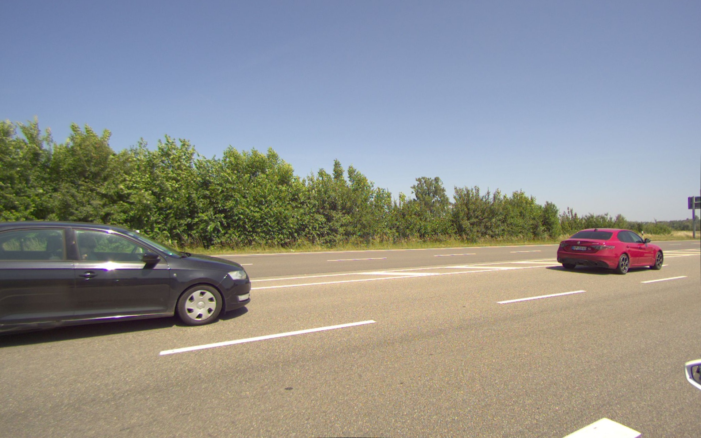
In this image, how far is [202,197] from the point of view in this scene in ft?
64.8

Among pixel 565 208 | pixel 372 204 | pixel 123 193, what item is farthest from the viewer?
pixel 565 208

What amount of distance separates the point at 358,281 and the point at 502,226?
25.7 metres

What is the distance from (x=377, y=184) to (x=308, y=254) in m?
11.9

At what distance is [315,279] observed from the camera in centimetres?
913

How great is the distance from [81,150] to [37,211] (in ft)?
10.5

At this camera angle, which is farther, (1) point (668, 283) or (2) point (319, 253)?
(2) point (319, 253)

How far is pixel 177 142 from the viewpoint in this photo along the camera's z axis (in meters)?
20.1

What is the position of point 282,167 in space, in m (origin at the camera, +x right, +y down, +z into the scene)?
(-4.23, -3.12, 21.48)

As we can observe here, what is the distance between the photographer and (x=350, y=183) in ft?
87.9

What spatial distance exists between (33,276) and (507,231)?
3276 centimetres

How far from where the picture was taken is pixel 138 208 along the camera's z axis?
17543mm

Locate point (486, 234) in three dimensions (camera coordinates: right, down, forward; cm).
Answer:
(1155, 108, 3109)

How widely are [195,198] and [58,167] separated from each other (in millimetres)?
6160

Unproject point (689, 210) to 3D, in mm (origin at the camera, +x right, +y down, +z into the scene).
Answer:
(50405, -1573, 53917)

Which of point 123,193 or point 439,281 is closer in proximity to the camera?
point 439,281

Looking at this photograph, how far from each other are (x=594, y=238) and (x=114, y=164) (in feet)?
68.7

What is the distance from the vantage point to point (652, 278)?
33.9ft

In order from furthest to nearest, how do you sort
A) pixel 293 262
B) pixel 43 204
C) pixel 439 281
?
pixel 43 204, pixel 293 262, pixel 439 281

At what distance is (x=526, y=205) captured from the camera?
34.7m

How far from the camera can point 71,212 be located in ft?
54.4

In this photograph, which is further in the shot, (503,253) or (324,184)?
(324,184)

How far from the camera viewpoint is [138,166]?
18.6m
